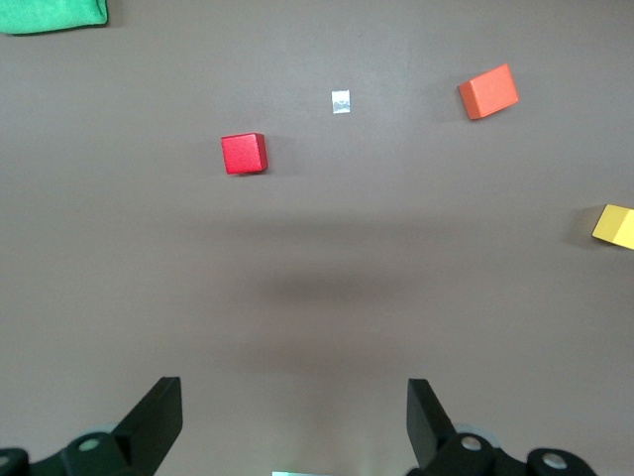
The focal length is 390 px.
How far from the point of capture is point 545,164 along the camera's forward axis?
1.765 ft

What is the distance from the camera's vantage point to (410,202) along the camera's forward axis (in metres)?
0.563

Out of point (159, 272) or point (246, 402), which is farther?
point (246, 402)

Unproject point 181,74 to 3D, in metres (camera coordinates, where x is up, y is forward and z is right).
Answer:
(0.234, 0.534, -0.193)

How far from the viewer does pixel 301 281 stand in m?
0.605

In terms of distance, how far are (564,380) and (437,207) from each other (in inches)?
14.37

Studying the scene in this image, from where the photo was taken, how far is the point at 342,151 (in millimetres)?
550

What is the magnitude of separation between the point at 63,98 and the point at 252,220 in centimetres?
32.1

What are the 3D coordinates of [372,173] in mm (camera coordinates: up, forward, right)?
(100, 555, 76)

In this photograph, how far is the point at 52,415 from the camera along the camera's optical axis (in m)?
0.704

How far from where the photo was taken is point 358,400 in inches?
25.85

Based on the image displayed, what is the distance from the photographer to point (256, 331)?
633 millimetres

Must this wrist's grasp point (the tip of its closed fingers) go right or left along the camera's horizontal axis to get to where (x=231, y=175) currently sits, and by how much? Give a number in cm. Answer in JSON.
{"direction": "left", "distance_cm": 12.1}

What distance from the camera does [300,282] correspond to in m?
0.606

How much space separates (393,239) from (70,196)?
501 mm

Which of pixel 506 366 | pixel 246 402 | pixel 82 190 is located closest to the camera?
pixel 82 190

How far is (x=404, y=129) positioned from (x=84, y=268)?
0.546m

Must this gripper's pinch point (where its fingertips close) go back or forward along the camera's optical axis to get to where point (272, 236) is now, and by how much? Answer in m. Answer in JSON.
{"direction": "forward", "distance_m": 0.424}

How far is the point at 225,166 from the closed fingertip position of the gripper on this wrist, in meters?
0.426

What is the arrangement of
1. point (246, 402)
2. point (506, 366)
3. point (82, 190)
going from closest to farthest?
point (82, 190) < point (506, 366) < point (246, 402)

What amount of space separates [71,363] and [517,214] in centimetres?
77.8

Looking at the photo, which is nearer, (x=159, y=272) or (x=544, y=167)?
(x=544, y=167)

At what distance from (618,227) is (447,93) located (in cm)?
29.7

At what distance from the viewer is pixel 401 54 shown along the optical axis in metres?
0.511

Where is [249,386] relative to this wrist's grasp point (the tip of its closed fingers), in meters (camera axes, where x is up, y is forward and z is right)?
(-0.186, 0.498, -0.112)

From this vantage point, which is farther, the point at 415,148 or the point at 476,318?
the point at 476,318

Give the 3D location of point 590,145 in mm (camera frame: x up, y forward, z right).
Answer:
(135, 528, 376)
